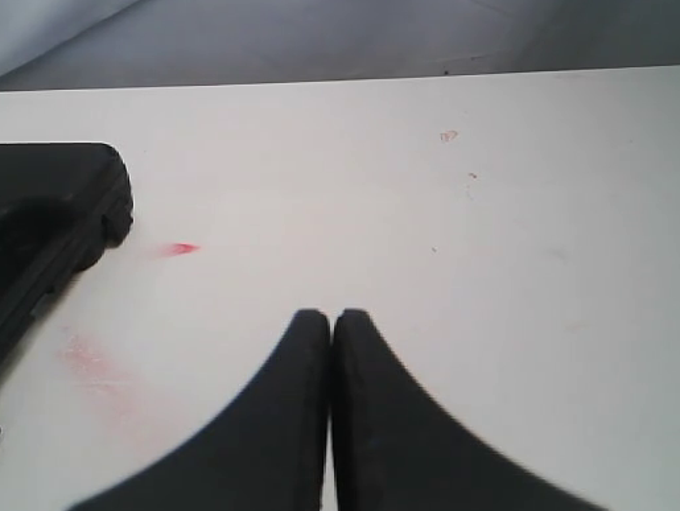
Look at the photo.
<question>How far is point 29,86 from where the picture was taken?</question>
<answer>101.0 centimetres</answer>
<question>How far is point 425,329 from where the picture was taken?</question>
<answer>38.6 centimetres</answer>
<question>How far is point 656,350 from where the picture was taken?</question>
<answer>36.6 centimetres</answer>
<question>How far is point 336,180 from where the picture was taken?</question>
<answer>51.9 centimetres</answer>
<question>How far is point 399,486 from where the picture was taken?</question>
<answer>6.2 centimetres</answer>
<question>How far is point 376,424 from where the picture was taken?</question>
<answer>7.8 centimetres</answer>
